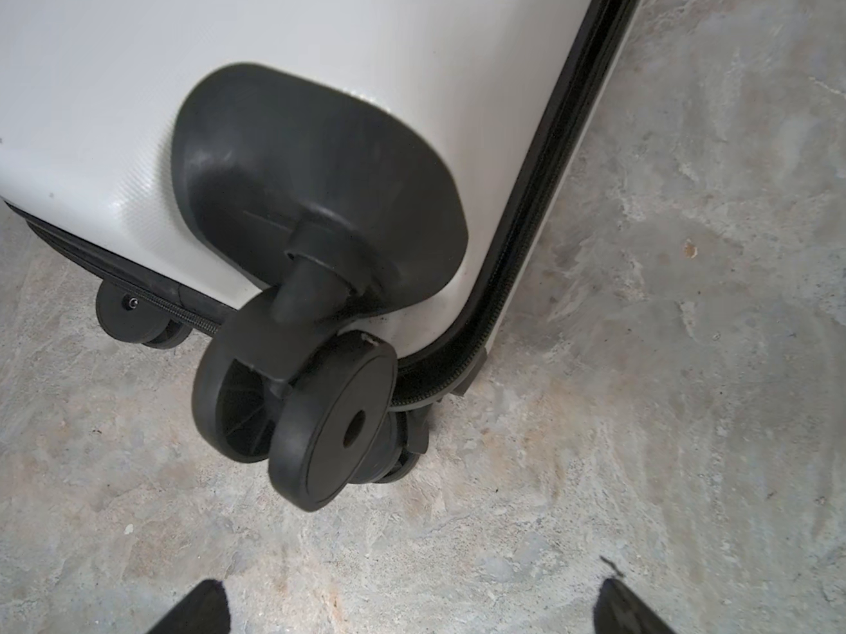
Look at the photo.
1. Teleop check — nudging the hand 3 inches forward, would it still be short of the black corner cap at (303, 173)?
No
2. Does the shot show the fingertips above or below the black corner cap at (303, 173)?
Below
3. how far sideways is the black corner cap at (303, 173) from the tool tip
0.8 inches left
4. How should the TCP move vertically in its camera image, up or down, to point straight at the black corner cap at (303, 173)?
Up
